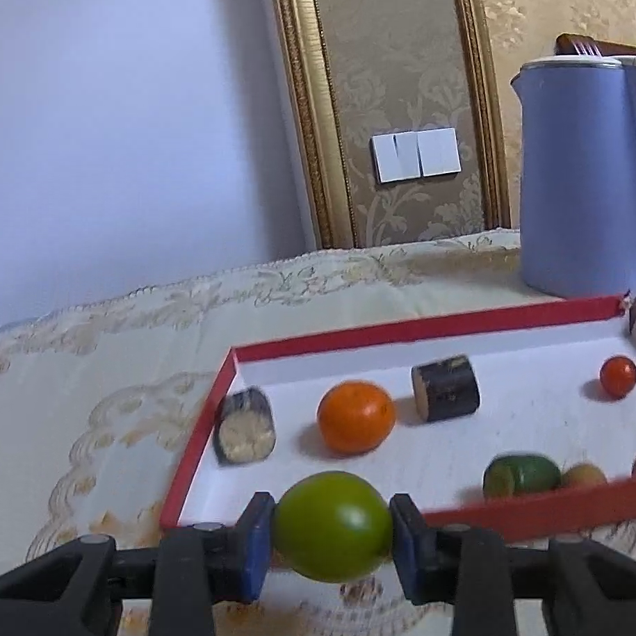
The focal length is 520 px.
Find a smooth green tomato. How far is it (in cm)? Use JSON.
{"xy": [333, 527], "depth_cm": 12.8}
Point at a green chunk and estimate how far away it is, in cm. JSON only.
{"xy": [521, 474], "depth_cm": 22.3}
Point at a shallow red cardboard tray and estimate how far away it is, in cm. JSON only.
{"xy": [591, 511], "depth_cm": 20.6}
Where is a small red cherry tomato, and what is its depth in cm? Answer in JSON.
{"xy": [618, 376], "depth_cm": 29.2}
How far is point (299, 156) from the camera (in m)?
0.86
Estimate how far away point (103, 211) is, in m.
0.87
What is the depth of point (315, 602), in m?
0.21
